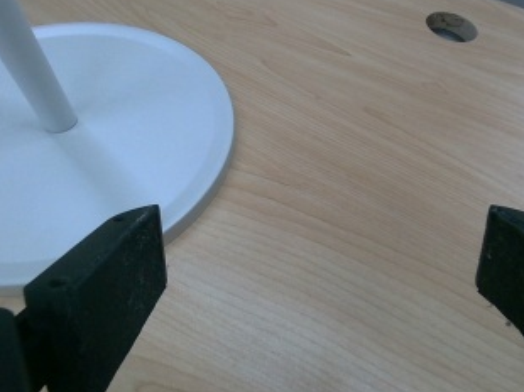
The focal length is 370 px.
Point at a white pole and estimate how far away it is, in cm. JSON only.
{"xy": [54, 108], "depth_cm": 20.7}
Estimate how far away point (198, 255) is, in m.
0.194
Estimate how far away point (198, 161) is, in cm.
21.6
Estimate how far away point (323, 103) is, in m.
0.270
